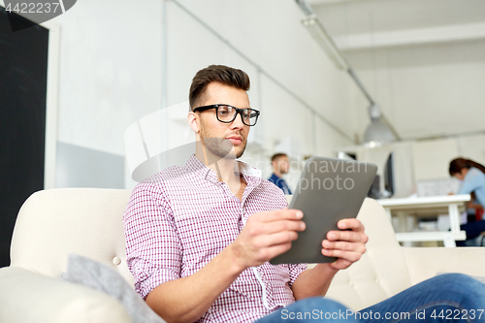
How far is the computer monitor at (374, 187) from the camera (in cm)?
424.8
